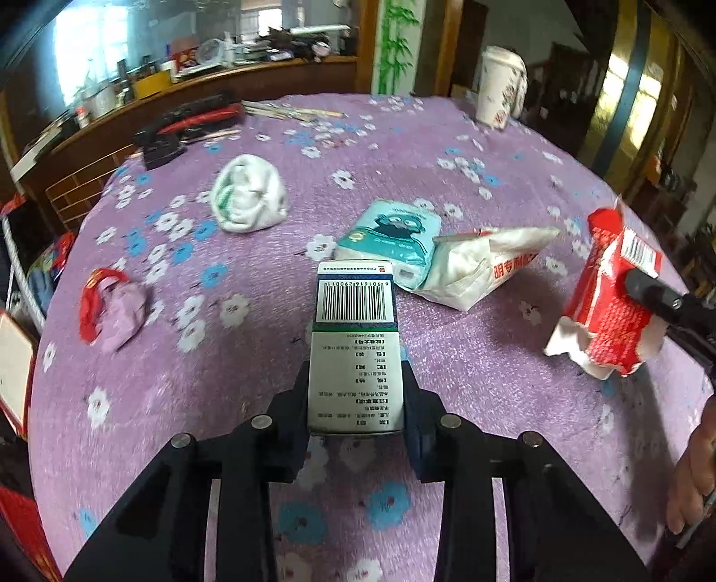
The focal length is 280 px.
1. What's farther from the viewpoint: the teal tissue pack at column 389, row 237 or the white tumbler at column 499, row 87?
1. the teal tissue pack 2. the white tumbler
2. the white tumbler
2. Tell me how far into the scene the torn white bag at column 479, row 263 sits, measured from the camera.
1. 8 cm 2. 14 cm 3. 5 cm 4. 23 cm
2. 14 cm
3. How far back is the crumpled white wad at column 249, row 194 relative to pixel column 548, row 464, as seen by the camera?
1. 23 cm 2. 11 cm
2. 11 cm
4. If I'm looking through this camera, how far away is the purple flowered tablecloth at column 448, row 147?
1. 4 cm 2. 8 cm 3. 34 cm 4. 16 cm
3. 34 cm
5. Estimate the true distance between the torn white bag at column 479, row 263 and the crumpled white wad at column 249, row 194.
1. 59 cm 2. 15 cm 3. 30 cm
2. 15 cm
